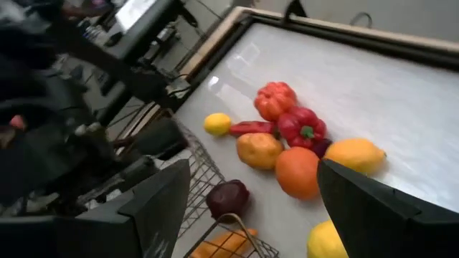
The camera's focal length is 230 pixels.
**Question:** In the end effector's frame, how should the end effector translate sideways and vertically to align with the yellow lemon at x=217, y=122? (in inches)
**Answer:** 1.7 in left / 4.4 in down

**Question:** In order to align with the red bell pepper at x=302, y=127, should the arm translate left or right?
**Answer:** Right

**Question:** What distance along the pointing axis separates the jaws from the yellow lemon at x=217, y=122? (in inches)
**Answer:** 15.9 in

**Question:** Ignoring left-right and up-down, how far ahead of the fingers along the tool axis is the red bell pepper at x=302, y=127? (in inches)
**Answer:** 10.1 in

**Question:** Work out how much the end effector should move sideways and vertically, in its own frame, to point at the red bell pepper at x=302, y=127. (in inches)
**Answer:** 4.0 in right / 2.8 in down

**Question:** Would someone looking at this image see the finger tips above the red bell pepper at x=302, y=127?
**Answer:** No

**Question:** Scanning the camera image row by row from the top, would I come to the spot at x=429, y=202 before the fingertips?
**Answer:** No

